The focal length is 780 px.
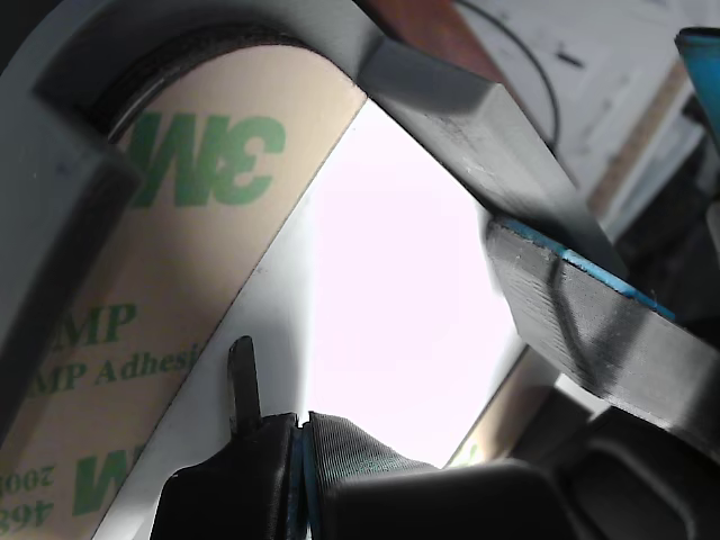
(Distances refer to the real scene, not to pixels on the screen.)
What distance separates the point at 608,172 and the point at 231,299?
1.796 m

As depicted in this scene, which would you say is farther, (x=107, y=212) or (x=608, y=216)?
(x=608, y=216)

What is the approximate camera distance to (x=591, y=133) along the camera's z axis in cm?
171.1

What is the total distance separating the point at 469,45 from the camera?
2.269 ft

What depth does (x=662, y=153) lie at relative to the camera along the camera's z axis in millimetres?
1915

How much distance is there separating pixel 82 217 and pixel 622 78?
71.75 inches

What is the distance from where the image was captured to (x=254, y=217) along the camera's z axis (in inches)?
4.00

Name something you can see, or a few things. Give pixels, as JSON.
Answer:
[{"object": "protective film", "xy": [170, 293]}]

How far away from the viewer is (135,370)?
0.326 ft

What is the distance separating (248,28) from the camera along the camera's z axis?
90 millimetres

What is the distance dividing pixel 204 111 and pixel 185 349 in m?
0.035

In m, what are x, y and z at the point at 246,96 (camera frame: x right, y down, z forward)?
(-0.015, -0.023, 0.090)

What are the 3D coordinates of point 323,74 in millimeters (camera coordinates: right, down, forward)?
(-7, -27, 97)

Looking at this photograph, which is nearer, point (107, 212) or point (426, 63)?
point (107, 212)

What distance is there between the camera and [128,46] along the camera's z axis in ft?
0.268

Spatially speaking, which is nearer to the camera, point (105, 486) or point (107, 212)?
point (107, 212)

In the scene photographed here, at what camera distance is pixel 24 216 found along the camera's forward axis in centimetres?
6.7

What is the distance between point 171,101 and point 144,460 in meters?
0.056
